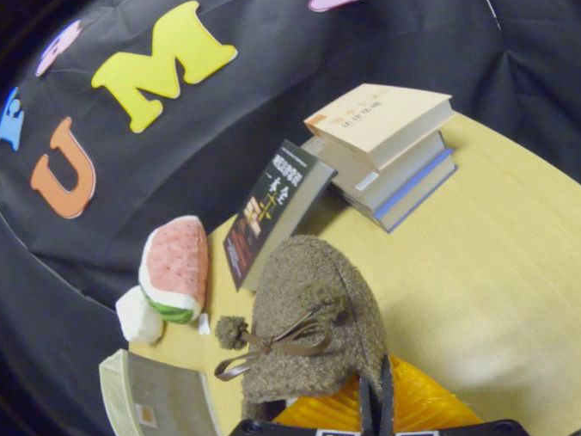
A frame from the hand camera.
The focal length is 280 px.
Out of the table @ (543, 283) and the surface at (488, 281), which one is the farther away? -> surface at (488, 281)
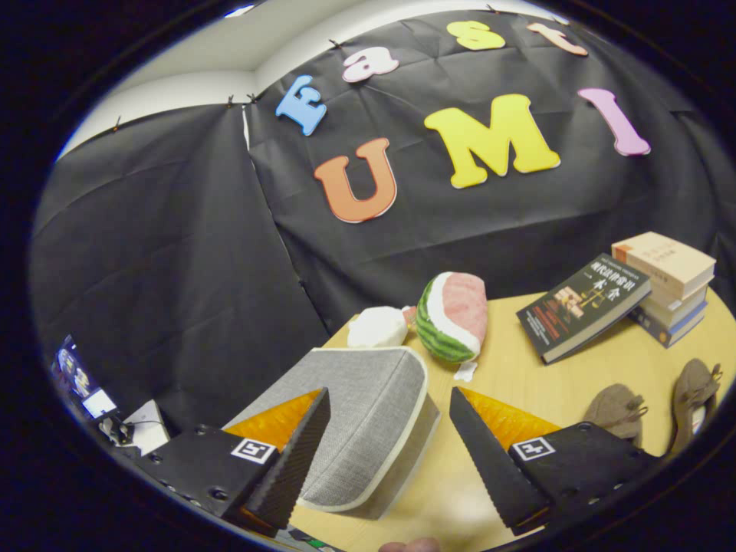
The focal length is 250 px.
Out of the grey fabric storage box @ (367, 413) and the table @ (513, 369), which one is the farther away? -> table
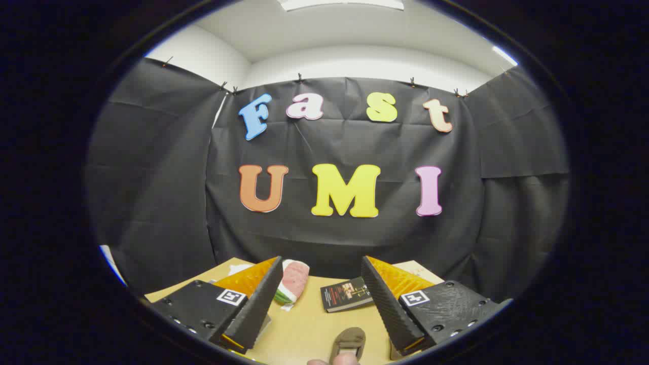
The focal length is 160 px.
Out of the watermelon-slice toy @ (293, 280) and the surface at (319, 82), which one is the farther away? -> surface at (319, 82)
